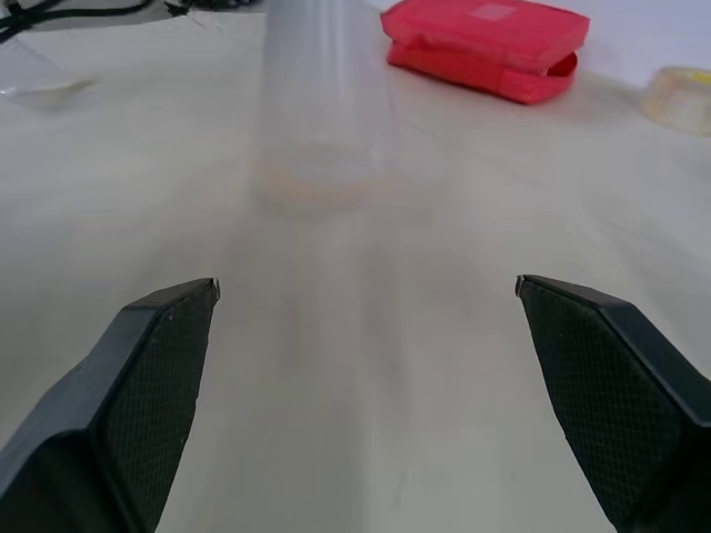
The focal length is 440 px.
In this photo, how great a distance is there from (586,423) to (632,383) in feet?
0.05

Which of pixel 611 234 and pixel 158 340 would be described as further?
pixel 611 234

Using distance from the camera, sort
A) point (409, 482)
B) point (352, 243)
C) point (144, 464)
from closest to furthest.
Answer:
1. point (144, 464)
2. point (409, 482)
3. point (352, 243)

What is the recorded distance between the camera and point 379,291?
255 mm

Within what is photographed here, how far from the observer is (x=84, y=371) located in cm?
6.2

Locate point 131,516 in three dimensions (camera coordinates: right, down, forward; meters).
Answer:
(-0.031, 0.035, 0.062)

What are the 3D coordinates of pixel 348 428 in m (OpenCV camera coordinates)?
(0.000, 0.068, 0.187)

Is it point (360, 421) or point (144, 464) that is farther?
point (360, 421)

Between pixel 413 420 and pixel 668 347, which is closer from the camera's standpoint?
pixel 668 347

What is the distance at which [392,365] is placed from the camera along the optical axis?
214 millimetres

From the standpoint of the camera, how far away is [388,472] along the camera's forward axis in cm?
17.4

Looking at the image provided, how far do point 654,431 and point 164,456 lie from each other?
73 mm

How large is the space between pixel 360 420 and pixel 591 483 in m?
0.13

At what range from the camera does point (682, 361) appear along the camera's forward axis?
6.3 centimetres

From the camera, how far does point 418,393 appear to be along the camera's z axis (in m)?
0.20

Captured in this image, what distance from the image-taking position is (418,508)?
0.16 metres

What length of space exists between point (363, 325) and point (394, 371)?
32 mm

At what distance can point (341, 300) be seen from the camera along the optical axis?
0.814 ft

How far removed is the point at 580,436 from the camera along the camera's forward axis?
0.08 m

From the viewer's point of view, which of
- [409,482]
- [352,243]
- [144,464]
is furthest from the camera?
[352,243]

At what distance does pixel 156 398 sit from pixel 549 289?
77 millimetres

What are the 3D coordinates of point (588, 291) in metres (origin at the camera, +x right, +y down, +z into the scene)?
(0.046, 0.004, 0.083)
